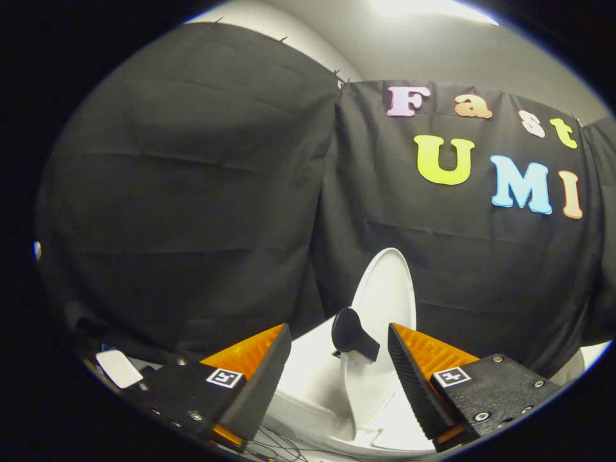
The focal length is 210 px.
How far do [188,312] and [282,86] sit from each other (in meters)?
1.35

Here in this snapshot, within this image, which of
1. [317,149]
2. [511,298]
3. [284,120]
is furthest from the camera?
[317,149]

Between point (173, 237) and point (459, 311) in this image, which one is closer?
point (173, 237)

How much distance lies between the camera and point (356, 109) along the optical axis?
45.94 inches

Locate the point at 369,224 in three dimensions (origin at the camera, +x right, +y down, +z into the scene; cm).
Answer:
(31.5, -3.8, 105.5)

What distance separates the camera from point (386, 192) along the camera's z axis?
40.38 inches

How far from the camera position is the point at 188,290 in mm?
669

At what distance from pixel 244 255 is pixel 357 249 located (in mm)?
569

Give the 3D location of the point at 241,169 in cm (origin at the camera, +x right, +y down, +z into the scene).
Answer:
(-29.0, -29.9, 83.2)

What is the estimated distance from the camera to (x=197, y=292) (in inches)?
27.25

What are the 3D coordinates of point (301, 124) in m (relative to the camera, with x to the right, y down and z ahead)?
(-0.060, -0.687, 1.053)

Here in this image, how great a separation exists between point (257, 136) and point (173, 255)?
678mm

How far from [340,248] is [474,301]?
763 mm

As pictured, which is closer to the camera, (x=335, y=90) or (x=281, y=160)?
(x=281, y=160)

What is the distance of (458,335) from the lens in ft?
2.36

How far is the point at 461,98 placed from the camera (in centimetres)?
82.4

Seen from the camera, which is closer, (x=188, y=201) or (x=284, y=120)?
(x=188, y=201)

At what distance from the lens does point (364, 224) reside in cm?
106.7

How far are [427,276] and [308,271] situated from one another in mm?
602

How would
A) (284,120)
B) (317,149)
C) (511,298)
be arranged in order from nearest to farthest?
1. (511,298)
2. (284,120)
3. (317,149)

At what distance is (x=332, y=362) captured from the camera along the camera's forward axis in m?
0.30

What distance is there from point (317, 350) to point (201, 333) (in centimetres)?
61.4

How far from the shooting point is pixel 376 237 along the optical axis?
1.03 meters
